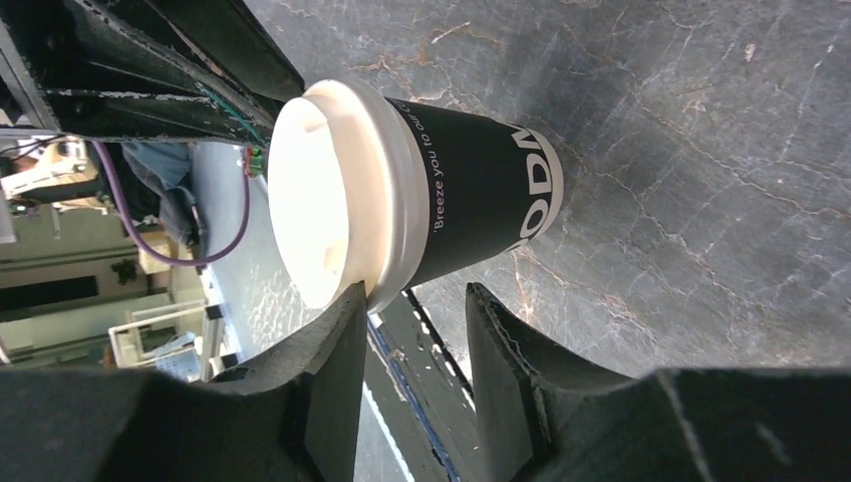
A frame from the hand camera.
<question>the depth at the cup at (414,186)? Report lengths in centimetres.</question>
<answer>About 13.7 cm</answer>
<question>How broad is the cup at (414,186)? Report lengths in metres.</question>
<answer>About 0.076 m</answer>
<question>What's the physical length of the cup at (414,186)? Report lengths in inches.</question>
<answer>About 4.4 in</answer>
